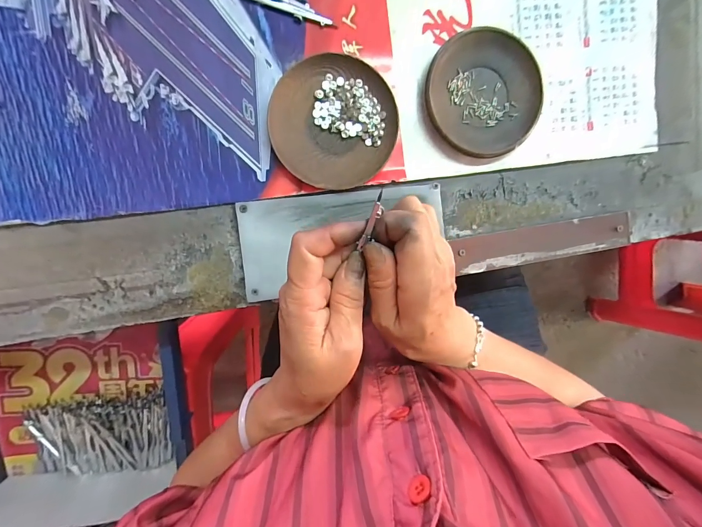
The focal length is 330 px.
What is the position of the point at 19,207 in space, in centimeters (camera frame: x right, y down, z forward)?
(-29.0, -4.9, 29.0)

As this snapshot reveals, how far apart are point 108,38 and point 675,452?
496mm

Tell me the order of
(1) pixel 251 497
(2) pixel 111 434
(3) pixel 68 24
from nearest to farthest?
1. (1) pixel 251 497
2. (3) pixel 68 24
3. (2) pixel 111 434

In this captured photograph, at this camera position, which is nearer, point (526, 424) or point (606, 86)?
point (526, 424)

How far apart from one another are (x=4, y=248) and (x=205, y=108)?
0.217 metres

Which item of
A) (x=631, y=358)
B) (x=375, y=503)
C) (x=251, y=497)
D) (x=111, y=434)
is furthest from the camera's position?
(x=631, y=358)

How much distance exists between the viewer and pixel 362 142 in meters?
0.313

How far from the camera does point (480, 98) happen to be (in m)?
0.325

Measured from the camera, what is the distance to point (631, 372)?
120.7 cm

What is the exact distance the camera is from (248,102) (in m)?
0.304

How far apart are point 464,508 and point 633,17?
475 millimetres

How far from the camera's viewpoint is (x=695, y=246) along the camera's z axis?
1.102 m

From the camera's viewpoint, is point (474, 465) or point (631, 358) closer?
point (474, 465)

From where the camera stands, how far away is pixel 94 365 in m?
0.475

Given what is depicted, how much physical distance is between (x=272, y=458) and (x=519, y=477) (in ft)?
0.465

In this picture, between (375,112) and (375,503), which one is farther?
(375,112)

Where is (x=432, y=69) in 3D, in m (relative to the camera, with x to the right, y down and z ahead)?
(0.075, -0.177, 0.304)

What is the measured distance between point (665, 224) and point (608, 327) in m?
1.041

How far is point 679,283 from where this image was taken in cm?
116.9

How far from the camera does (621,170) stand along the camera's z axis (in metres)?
0.358

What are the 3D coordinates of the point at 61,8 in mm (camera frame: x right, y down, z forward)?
(-244, -215, 280)

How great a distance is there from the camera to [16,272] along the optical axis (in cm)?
29.8

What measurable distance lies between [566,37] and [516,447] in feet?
1.260
